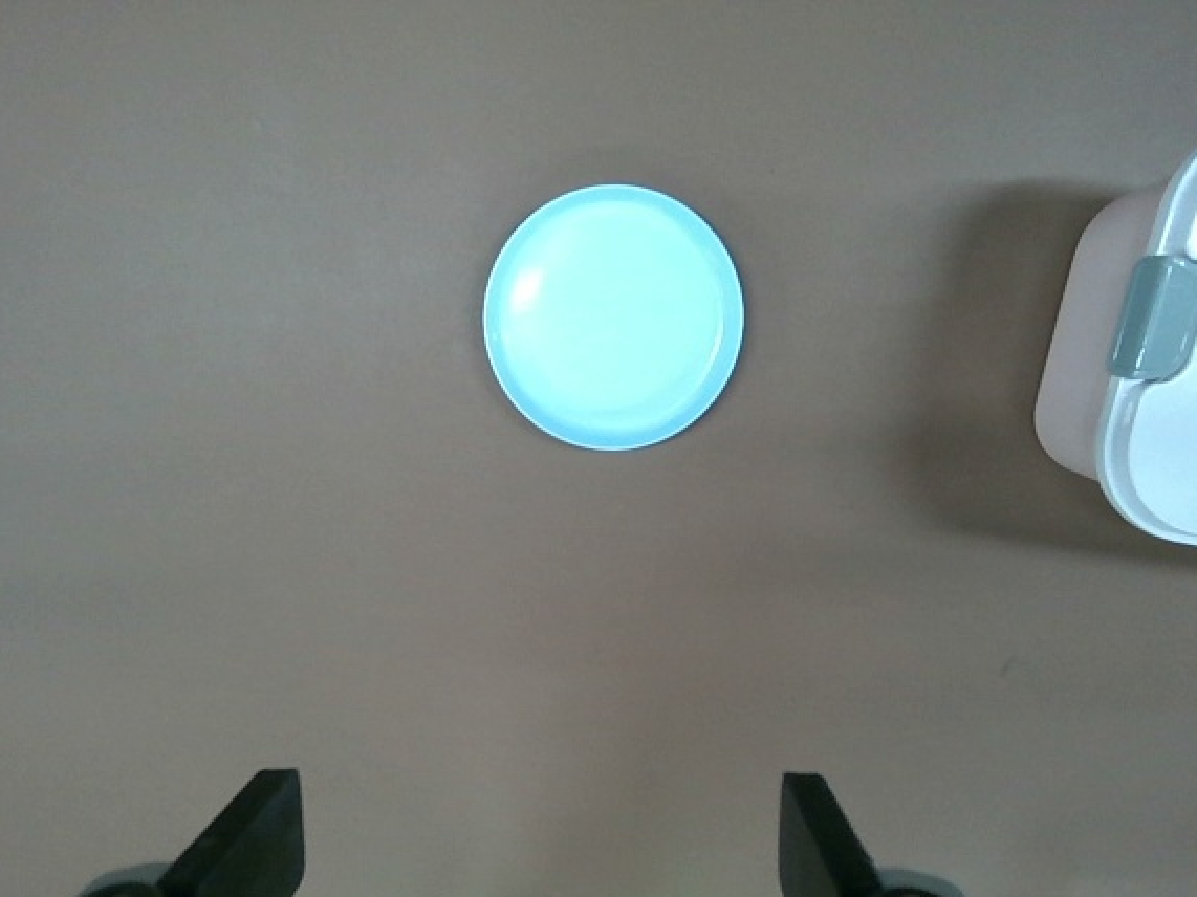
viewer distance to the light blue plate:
0.587 m
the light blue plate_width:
0.185 m
